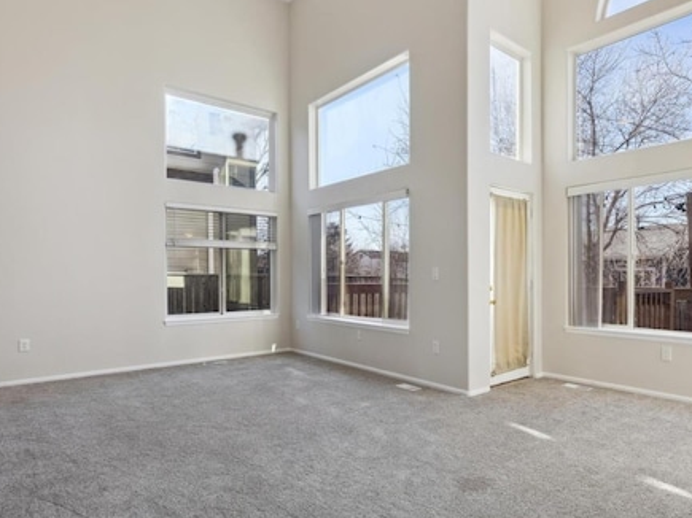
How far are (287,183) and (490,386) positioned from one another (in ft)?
14.2

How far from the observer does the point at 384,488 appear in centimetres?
260

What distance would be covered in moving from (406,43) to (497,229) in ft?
7.56

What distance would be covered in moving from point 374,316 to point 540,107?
10.4ft

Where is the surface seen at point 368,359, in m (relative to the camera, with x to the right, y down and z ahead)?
(0.30, 1.25, 5.84)

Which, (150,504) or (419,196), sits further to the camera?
(419,196)

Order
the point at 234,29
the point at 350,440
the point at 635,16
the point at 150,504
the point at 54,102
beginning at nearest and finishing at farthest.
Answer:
the point at 150,504 → the point at 350,440 → the point at 635,16 → the point at 54,102 → the point at 234,29

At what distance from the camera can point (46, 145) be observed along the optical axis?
5873 millimetres

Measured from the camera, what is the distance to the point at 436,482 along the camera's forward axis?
2.63 meters

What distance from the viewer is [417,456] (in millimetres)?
3034

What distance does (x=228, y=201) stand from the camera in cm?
700

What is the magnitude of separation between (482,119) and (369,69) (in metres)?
1.87

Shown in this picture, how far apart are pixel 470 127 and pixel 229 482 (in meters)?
3.69

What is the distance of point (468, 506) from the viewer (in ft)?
7.63

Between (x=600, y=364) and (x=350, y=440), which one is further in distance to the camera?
(x=600, y=364)

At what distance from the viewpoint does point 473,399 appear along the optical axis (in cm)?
434

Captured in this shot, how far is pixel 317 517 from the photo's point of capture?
2.32 metres

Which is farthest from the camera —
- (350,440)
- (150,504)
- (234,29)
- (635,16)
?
(234,29)

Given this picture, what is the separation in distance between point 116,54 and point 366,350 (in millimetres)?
4624

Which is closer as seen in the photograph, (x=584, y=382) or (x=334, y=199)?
(x=584, y=382)

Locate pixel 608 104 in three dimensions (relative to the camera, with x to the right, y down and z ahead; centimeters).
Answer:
(285, -167, 494)

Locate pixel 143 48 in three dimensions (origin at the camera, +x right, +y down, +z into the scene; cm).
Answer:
(-241, -256, 644)

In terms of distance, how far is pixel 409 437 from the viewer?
11.2 ft
